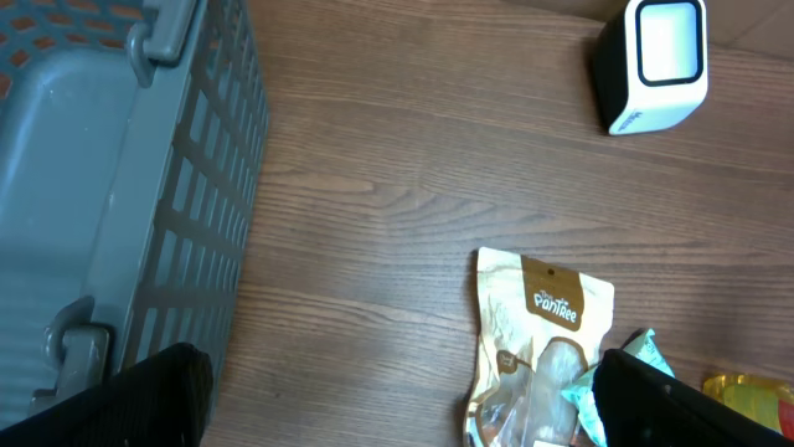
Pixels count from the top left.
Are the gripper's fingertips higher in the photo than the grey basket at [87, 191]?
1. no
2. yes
1
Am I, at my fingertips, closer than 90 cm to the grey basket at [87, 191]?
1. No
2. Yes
2
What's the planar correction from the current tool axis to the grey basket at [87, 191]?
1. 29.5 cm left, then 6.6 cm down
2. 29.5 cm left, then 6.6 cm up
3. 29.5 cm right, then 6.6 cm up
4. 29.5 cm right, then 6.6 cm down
1
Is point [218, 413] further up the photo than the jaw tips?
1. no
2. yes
1
